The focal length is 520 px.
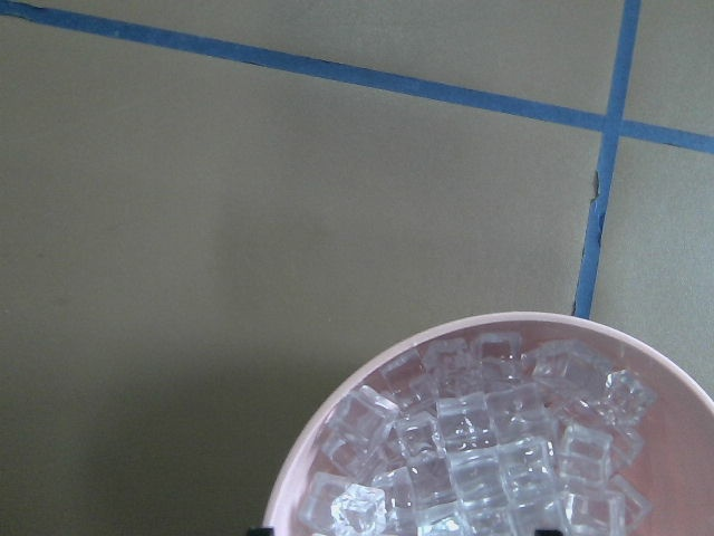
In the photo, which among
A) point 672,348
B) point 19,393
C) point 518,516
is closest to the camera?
point 518,516

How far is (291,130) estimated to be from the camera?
11.68 inches

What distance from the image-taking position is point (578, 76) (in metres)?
0.307

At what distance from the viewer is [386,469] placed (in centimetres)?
24.3

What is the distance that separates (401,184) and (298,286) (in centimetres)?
8.4

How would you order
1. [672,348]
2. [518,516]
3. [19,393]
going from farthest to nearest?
1. [672,348]
2. [19,393]
3. [518,516]

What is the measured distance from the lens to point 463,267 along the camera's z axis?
11.85 inches

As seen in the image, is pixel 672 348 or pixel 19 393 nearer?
pixel 19 393

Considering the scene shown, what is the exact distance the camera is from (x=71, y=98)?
0.290 metres

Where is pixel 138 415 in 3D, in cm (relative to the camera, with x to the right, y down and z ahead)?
(-12.3, 8.4, 28.9)

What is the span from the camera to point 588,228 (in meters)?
0.305

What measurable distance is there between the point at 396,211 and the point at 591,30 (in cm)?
16.1

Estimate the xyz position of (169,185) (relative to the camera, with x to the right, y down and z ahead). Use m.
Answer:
(-0.107, -0.046, 0.292)

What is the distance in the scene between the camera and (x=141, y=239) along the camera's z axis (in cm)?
29.1

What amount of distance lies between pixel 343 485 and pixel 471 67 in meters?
0.240

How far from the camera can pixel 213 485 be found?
0.953 feet

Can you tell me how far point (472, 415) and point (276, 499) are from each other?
0.099 metres

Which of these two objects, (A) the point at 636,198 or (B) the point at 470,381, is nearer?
(B) the point at 470,381

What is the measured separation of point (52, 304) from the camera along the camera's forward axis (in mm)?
287

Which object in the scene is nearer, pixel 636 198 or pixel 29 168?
pixel 29 168

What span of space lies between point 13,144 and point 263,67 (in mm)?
146

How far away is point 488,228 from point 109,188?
8.55 inches

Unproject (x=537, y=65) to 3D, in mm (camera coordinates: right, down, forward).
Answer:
(106, -119, 305)
